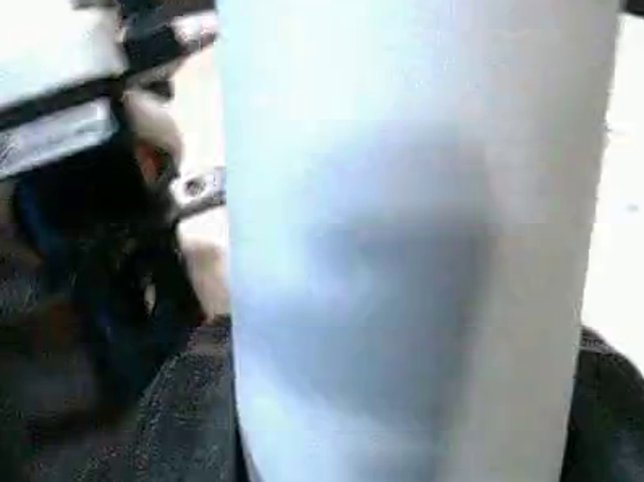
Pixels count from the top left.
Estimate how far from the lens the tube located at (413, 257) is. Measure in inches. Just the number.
2.3
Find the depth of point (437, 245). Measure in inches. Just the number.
2.2
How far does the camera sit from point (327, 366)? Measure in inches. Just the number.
2.4
